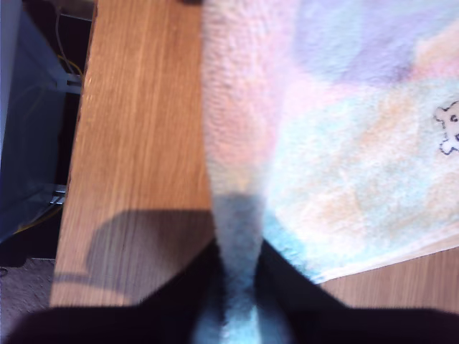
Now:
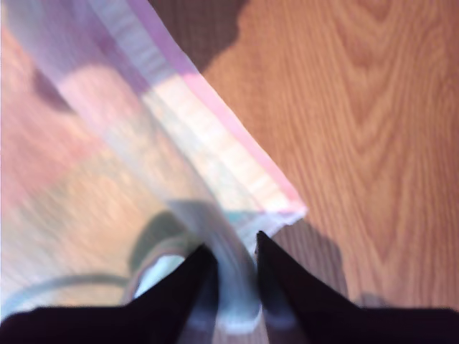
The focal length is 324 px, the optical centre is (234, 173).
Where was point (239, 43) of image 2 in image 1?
out of view
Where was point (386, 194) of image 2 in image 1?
out of view
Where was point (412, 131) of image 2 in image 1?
out of view
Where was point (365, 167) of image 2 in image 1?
out of view
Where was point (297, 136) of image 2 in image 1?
out of view
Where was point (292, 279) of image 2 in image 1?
on the gripper
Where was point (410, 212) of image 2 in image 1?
out of view
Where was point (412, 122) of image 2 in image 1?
out of view
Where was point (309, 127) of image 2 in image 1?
out of view
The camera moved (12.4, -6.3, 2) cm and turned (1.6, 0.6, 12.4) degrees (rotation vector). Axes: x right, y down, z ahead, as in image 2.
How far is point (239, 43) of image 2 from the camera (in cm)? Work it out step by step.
In image 1: out of view, so can't triangulate
Depth ≈ 15.9 cm
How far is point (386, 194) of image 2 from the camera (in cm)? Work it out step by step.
In image 1: out of view, so can't triangulate
Depth ≈ 17.4 cm
